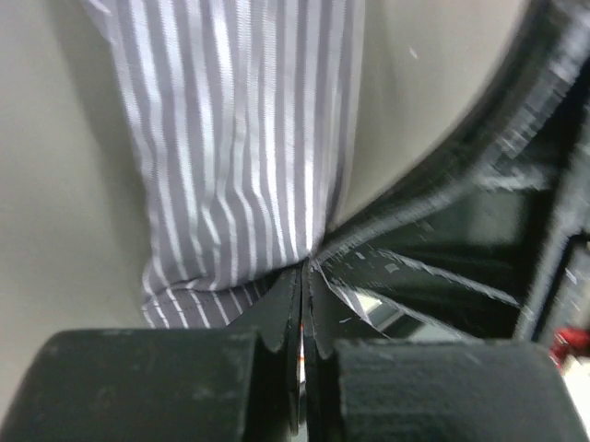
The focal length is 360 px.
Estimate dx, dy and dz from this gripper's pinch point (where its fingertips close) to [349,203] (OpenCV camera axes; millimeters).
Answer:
(23, -28, 22)

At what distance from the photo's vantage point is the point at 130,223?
118 mm

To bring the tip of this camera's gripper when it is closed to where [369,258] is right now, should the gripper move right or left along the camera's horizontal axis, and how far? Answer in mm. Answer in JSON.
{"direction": "right", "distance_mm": 25}

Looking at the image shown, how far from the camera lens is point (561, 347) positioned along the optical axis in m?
0.100

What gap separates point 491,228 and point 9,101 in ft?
0.451

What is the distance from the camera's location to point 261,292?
5.45 inches

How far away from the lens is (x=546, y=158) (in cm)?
8.2

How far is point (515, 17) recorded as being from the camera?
0.202 m

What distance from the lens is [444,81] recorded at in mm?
184

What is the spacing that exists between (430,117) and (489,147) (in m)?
0.110

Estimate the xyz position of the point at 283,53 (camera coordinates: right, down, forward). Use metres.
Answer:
(-0.005, -0.055, 0.118)

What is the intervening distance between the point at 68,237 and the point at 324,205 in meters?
0.087

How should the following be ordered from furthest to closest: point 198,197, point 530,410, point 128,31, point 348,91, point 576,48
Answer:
point 348,91 → point 198,197 → point 128,31 → point 576,48 → point 530,410

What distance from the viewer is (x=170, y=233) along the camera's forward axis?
11.7 centimetres

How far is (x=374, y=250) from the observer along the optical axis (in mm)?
129

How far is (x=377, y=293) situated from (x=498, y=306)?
42mm

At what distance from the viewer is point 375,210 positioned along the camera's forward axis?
0.121 meters

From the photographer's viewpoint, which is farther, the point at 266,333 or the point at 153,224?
the point at 153,224

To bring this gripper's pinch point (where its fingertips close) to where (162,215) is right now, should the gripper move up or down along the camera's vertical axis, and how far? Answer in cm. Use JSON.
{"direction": "up", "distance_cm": 2.1}

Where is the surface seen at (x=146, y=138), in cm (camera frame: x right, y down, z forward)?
(-4.6, -2.5, 10.7)

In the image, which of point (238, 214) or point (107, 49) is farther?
point (238, 214)

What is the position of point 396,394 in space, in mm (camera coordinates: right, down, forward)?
(8, 15, 30)

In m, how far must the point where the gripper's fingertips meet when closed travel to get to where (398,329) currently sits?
0.111

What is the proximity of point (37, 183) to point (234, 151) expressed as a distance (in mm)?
57

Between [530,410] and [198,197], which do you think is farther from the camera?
[198,197]

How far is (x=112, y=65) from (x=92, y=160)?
2.8cm

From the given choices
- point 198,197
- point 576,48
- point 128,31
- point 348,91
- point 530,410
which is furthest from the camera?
point 348,91
